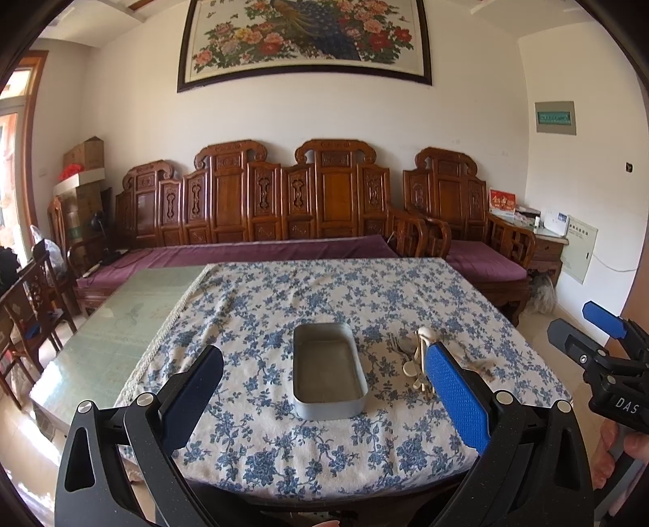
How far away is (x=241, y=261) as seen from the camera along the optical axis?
127.5cm

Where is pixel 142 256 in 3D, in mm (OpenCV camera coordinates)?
(-1235, -136, 1372)

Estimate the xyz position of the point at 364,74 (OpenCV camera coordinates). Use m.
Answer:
(0.273, -1.351, 1.257)

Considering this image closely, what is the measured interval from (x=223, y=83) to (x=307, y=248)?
1320 mm

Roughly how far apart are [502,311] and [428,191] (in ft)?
3.08

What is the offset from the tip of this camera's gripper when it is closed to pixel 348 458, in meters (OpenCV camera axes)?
(0.037, 0.242, 0.173)

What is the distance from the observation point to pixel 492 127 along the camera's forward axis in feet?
4.54

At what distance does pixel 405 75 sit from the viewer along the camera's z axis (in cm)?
124.0

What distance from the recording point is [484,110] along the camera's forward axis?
1328mm

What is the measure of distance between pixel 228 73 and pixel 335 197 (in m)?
1.19

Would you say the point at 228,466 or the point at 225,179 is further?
the point at 225,179

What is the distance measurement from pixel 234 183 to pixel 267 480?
5.246 ft

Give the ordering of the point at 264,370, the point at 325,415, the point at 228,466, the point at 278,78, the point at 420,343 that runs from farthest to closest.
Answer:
the point at 278,78 > the point at 420,343 > the point at 264,370 > the point at 325,415 > the point at 228,466

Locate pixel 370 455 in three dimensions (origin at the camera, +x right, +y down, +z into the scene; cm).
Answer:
(7.1, 27.6, 30.7)

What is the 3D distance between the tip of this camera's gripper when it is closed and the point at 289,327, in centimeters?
48.9

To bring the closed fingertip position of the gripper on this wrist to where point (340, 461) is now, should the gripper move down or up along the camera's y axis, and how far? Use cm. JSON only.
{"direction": "down", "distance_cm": 24.4}

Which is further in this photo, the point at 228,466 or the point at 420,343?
the point at 420,343

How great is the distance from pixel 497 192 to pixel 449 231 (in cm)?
100.7

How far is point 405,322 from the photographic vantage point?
2.018ft

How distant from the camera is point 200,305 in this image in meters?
0.68

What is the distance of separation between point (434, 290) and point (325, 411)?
1.867 ft

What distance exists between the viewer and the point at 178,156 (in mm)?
1420

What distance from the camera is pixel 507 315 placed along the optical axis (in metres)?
1.26

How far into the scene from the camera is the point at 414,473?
0.879ft

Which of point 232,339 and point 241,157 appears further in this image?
point 241,157

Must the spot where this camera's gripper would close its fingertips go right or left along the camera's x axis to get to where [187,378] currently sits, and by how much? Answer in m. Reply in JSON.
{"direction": "left", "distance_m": 0.053}

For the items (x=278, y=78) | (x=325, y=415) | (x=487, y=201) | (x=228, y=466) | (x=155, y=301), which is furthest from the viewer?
(x=487, y=201)
